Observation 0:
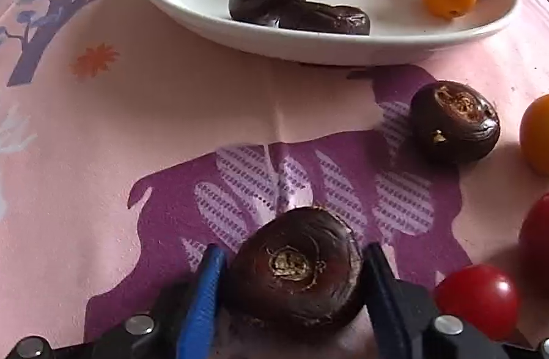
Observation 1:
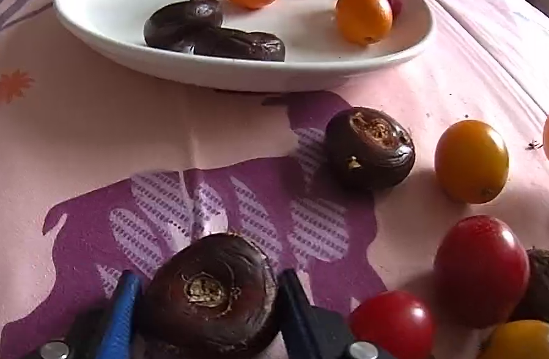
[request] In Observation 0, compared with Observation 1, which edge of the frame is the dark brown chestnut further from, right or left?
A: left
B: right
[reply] A
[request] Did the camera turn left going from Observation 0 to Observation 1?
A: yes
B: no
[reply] B
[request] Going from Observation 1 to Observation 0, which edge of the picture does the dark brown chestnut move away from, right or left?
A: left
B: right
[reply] A
